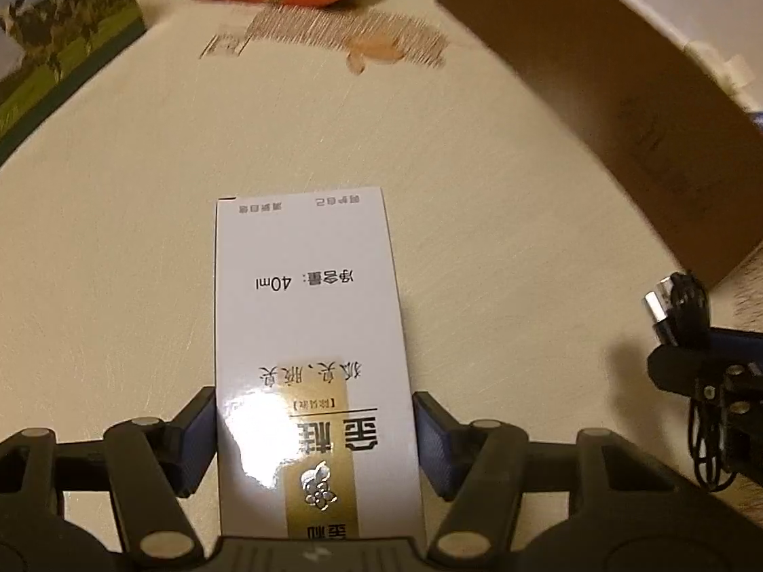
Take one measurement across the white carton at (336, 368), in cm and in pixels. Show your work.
True size ≈ 5.6 cm
Endpoints: (215, 377), (406, 364)
Size in pixels = sqrt((406 - 215)^2 + (377 - 364)^2) = 191 px
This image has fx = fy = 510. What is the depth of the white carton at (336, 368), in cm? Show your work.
Distance from the camera = focal length * true size / size in pixels = 510 * 5.6 / 191 = 15.0 cm
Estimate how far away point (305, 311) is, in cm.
15.1
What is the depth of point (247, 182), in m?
0.321
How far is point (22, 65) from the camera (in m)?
0.326
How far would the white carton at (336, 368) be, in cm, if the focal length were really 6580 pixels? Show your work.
Distance from the camera = focal length * true size / size in pixels = 6580 * 5.6 / 191 = 192.9 cm
